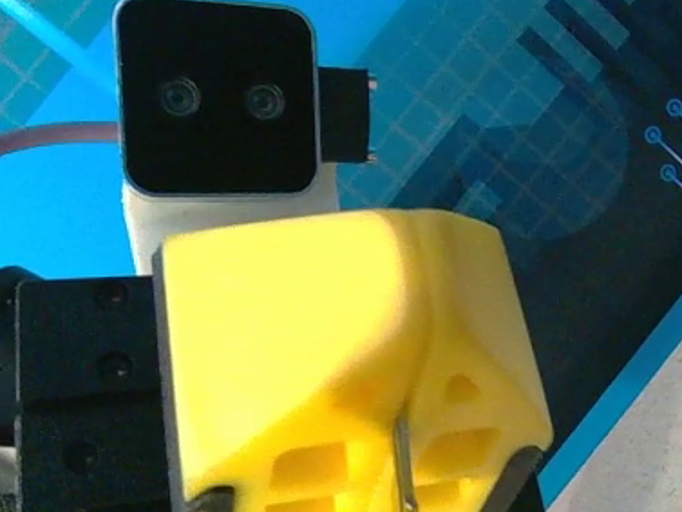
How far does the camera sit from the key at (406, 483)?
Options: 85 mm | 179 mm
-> 85 mm
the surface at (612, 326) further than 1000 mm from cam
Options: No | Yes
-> No
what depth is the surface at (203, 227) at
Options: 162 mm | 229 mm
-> 162 mm
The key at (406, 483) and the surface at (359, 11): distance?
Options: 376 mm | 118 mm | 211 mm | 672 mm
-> 672 mm
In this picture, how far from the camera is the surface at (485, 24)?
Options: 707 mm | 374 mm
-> 707 mm
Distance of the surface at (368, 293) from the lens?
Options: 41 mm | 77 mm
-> 77 mm
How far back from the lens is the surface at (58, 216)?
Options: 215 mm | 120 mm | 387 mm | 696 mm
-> 696 mm
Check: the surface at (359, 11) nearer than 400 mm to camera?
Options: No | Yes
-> No
